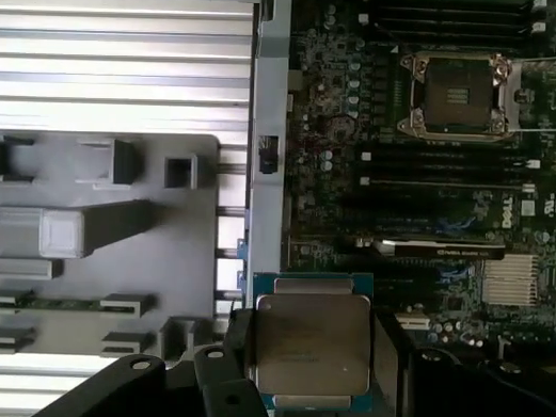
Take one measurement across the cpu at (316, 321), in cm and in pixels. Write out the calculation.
True span: about 5.1 cm
Opposite edges: (316, 273), (316, 410)
Span in the image = 410 - 273 = 137 px
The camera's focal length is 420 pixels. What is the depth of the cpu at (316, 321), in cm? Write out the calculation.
Depth = focal length * true span / span in the image = 420 * 5.1 / 137 = 15.6 cm
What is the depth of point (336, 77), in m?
0.36
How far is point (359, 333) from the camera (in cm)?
15.7
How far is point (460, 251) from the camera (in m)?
0.30
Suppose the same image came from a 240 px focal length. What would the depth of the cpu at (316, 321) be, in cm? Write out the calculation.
Depth = focal length * true span / span in the image = 240 * 5.1 / 137 = 8.9 cm
